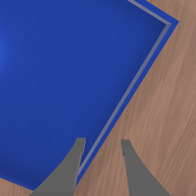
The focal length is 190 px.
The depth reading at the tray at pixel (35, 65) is 20.0 centimetres.
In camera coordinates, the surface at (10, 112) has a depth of 21.9 centimetres.
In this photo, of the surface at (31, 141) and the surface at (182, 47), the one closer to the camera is the surface at (182, 47).
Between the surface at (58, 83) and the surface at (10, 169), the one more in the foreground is the surface at (58, 83).
